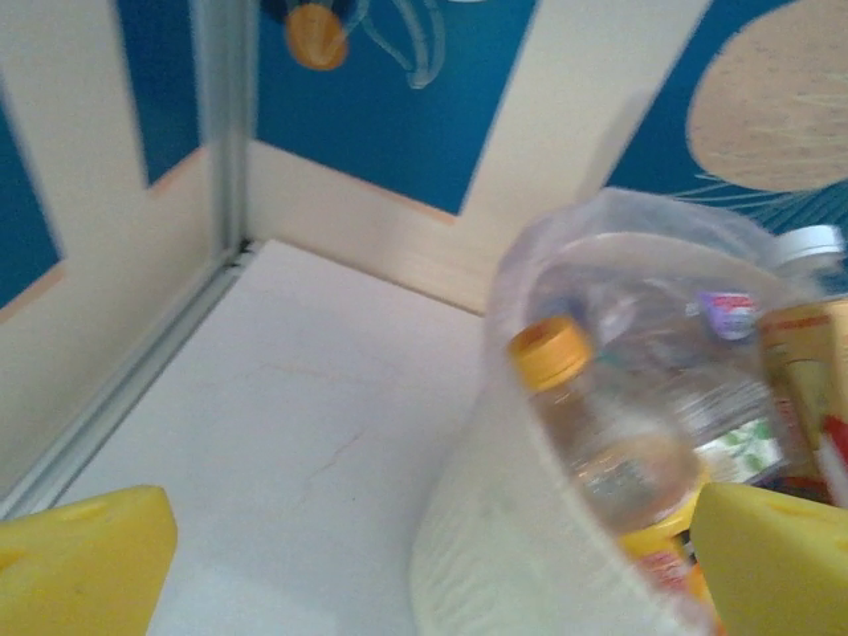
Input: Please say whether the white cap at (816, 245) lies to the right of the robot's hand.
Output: yes
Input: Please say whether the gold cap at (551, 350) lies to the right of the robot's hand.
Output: yes
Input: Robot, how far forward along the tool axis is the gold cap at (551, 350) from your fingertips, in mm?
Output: 111 millimeters
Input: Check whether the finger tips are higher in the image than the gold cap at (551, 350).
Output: no
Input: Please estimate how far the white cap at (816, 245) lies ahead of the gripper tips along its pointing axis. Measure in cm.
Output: 21.3 centimeters
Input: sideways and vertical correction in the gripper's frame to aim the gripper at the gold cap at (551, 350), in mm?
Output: 48 millimeters to the right and 29 millimeters down
